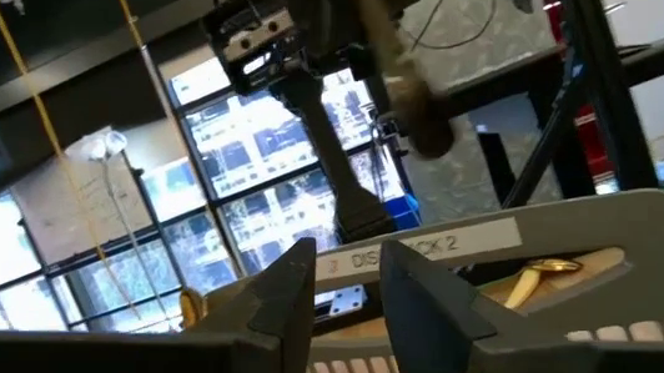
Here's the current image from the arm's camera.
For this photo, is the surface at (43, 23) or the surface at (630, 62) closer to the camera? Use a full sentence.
Between the surface at (630, 62) and the surface at (43, 23), the nearer to the camera turns out to be the surface at (630, 62).

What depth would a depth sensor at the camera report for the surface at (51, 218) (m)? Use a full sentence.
In this image, the depth of the surface at (51, 218) is roughly 3.3 metres.

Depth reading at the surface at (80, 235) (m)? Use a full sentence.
The range from the camera to the surface at (80, 235) is 3.3 metres.

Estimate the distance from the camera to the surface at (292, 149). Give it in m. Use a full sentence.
From where the picture was taken, the surface at (292, 149) is about 3.3 metres away.

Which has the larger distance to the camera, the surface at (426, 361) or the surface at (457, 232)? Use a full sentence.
Seen from the camera, of the surface at (426, 361) and the surface at (457, 232) the further one is the surface at (457, 232).

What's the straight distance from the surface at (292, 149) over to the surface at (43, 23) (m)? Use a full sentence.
Going straight from the surface at (292, 149) to the surface at (43, 23) covers 2.2 metres.

